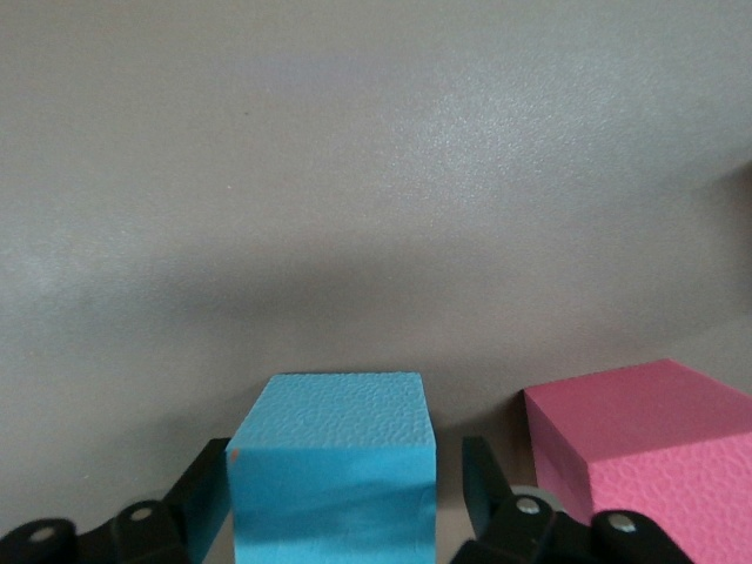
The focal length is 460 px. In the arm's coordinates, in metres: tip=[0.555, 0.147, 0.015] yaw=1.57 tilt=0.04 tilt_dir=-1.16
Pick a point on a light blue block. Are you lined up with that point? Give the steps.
Light blue block: pixel (331, 464)
Going straight down, the gripper lands at: (348, 449)
Offset right in the image ~ -0.001 m
Offset up in the image ~ 0.015 m (as if seen from straight overhead; perspective puts the point's pixel below the landing spot)
Image right, in the arm's axes = (cos(yaw), sin(yaw)) = (cos(1.57), sin(1.57)) = (0.001, 1.000)
Image up, in the arm's axes = (-sin(yaw), cos(yaw)) = (-1.000, 0.001)
Move = offset right * image right + offset up * image up = -0.001 * (0.001, 1.000) + 0.015 * (-1.000, 0.001) = (-0.015, -0.001) m
Target = tip + move = (0.555, 0.147) + (-0.015, -0.001) = (0.540, 0.146) m
Distance to move = sqrt((-0.015)**2 + (-0.001)**2) = 0.015 m
Lined up (within 0.02 m)? 0.015 < 0.02, so yes
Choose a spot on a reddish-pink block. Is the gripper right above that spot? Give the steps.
Reddish-pink block: pixel (652, 451)
Going straight down, the gripper lands at: (348, 449)
Offset right in the image ~ 0.087 m
Offset up in the image ~ 0.018 m
Image right, in the arm's axes = (cos(yaw), sin(yaw)) = (cos(1.57), sin(1.57)) = (0.001, 1.000)
Image up, in the arm's axes = (-sin(yaw), cos(yaw)) = (-1.000, 0.001)
Move = offset right * image right + offset up * image up = 0.087 * (0.001, 1.000) + 0.018 * (-1.000, 0.001) = (-0.018, 0.087) m
Target = tip + move = (0.555, 0.147) + (-0.018, 0.087) = (0.537, 0.234) m
Distance to move = sqrt((-0.018)**2 + 0.087**2) = 0.089 m
Lined up (within 0.02 m)? 0.089 >= 0.02, so no
